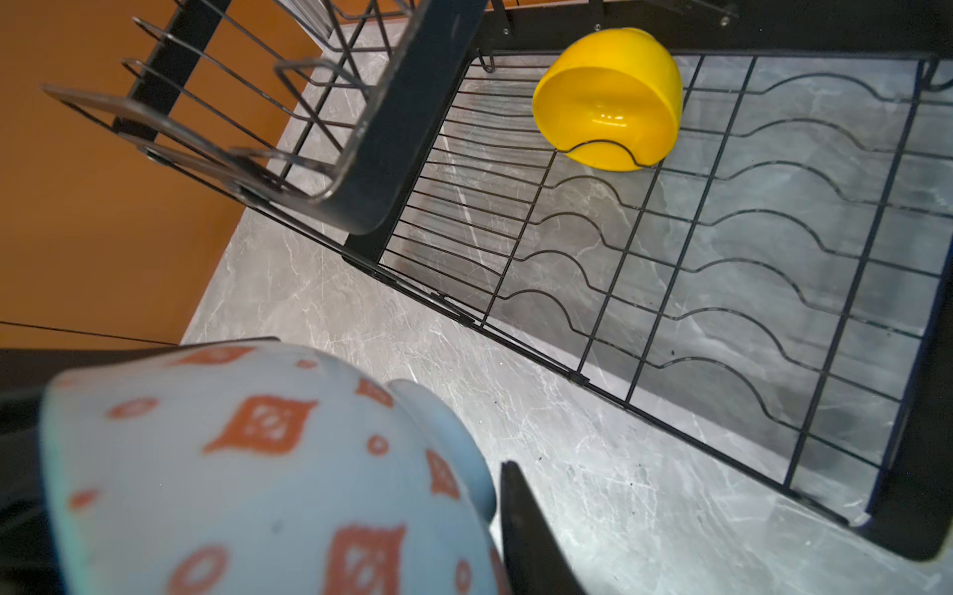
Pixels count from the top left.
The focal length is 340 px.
Operator: The gripper's maximum opening is 8 cm. Is the yellow bowl at (607,95) narrow enough to go between the fingers?
Robot: no
Operator: Assuming the dish rack at (729,286) stays put, should the yellow bowl at (607,95) be carried down or up in the picture to reach it?
Robot: down
